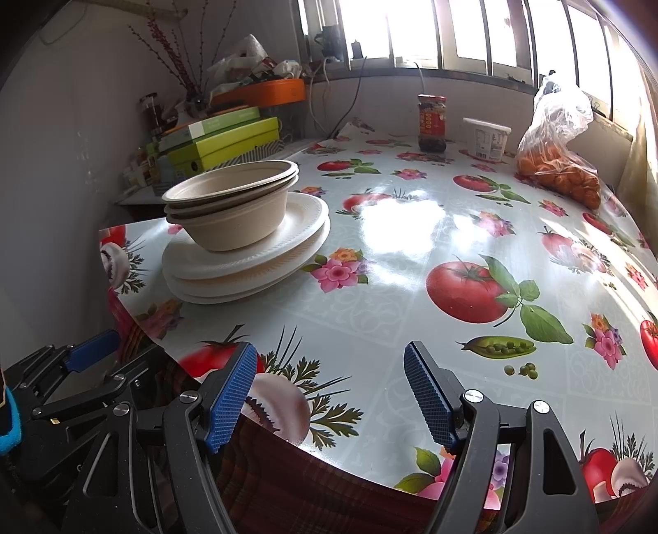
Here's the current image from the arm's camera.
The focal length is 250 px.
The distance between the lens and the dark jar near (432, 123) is 44.1 cm.
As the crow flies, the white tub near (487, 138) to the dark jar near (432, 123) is 12.8 cm.
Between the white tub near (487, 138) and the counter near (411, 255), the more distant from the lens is the white tub.
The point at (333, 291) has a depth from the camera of 19.0 cm.
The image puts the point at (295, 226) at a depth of 23.0 cm.
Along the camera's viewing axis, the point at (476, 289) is 17.1 cm out.
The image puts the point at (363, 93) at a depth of 60.2 cm.
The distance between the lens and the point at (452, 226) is 24.0 cm.
